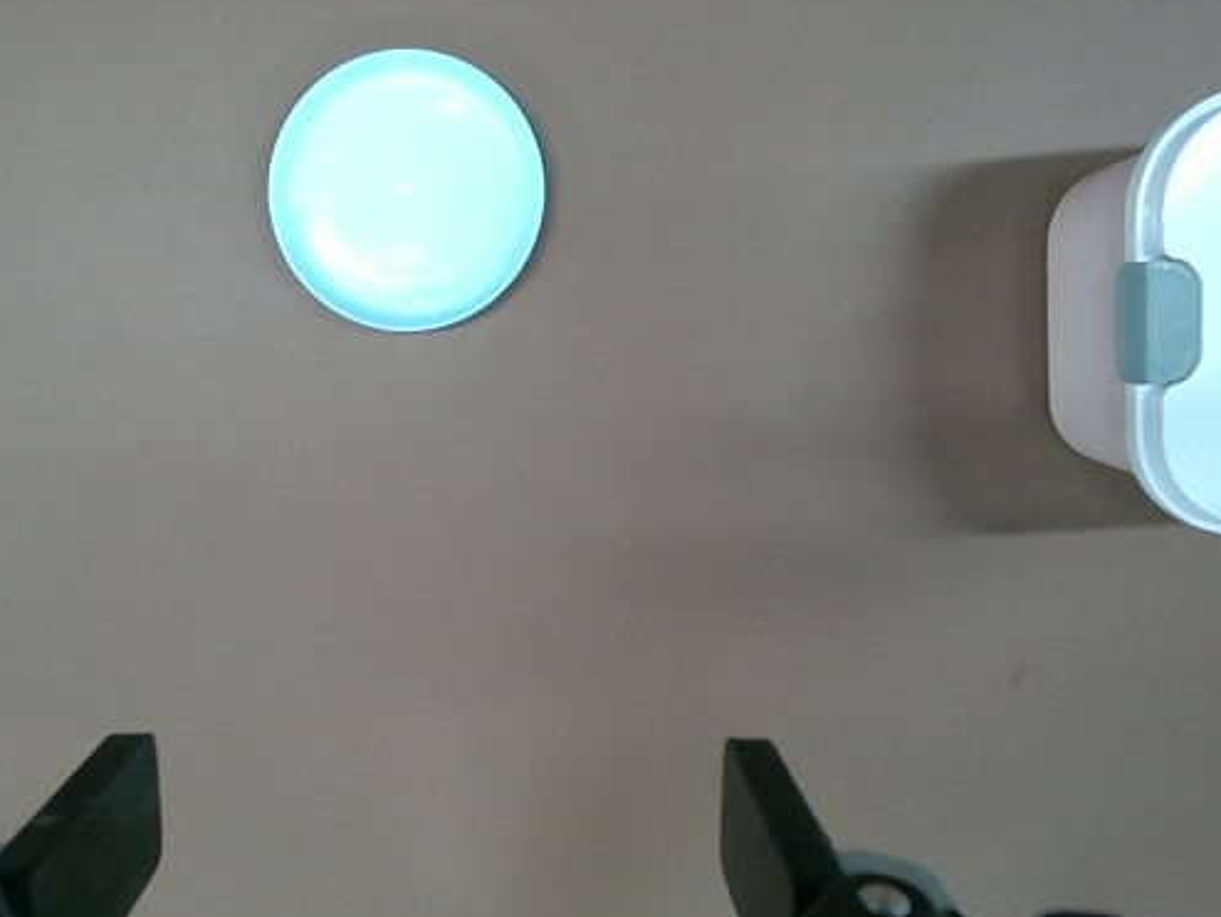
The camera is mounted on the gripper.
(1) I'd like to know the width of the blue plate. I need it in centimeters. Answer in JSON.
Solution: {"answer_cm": 18.5}
